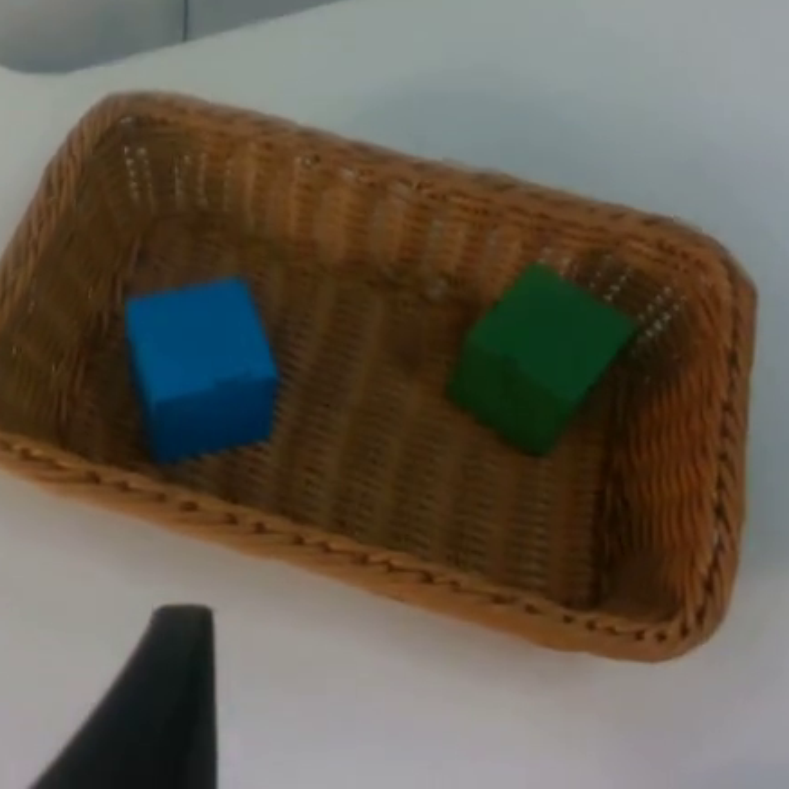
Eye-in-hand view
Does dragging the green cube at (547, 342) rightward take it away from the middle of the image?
yes
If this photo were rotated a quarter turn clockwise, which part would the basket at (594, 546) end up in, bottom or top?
bottom
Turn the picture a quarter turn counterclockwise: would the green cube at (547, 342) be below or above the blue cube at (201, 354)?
above
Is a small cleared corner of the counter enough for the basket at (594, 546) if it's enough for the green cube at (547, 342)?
no
